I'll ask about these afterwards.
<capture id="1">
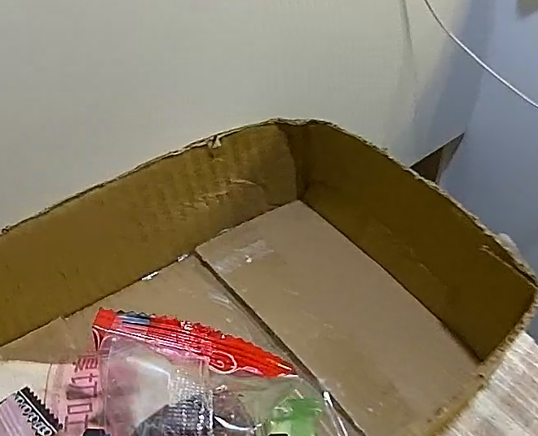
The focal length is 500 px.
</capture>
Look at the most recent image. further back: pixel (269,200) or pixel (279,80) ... pixel (279,80)
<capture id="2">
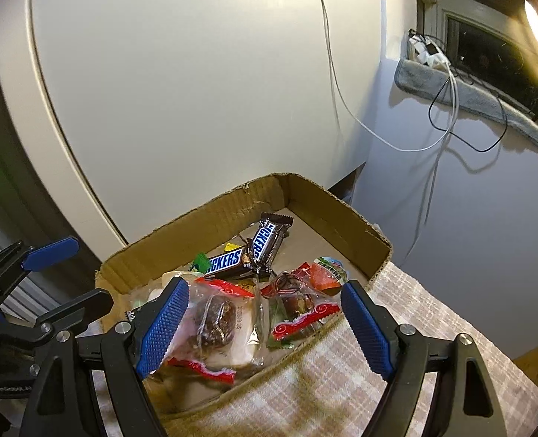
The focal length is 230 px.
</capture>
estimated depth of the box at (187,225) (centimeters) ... 24.2
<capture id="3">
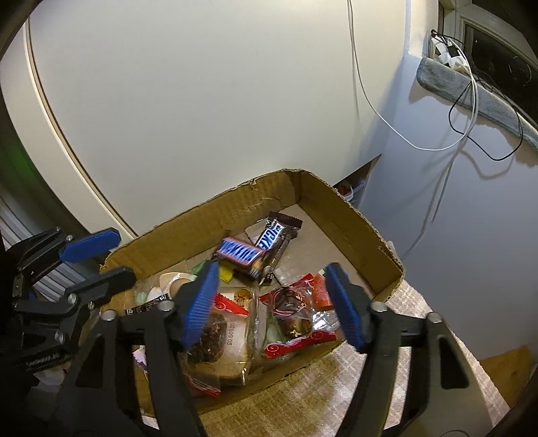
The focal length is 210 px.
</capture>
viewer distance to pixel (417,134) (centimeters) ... 40.9
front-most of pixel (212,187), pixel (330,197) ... pixel (330,197)
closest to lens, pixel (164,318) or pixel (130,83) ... pixel (164,318)
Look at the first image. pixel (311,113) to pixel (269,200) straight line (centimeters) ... 13.7
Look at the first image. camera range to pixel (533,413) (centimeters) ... 20.9
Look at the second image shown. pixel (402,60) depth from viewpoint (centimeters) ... 37.5
